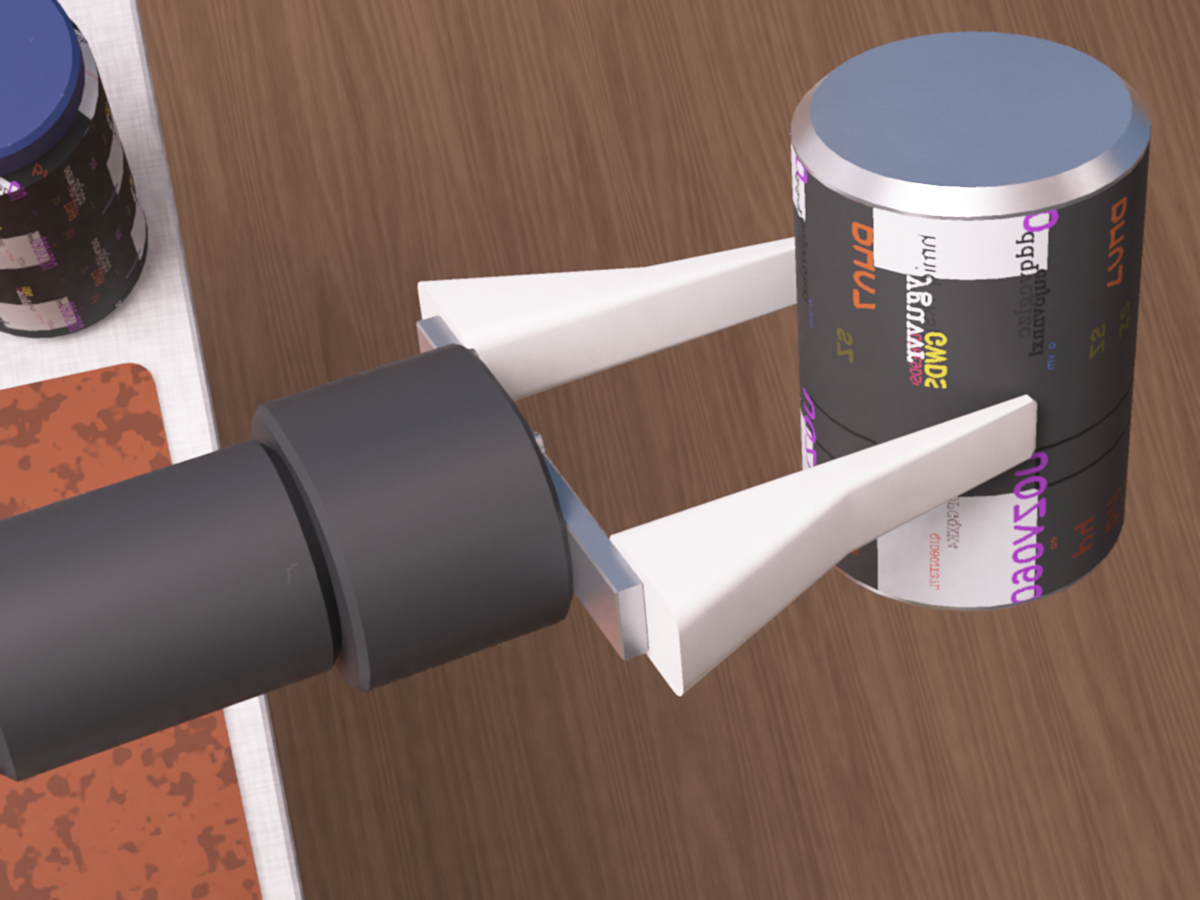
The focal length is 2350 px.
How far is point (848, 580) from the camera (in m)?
1.722
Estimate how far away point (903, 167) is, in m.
0.470
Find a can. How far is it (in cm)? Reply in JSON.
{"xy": [974, 296], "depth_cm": 47.2}
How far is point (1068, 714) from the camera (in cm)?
169.9
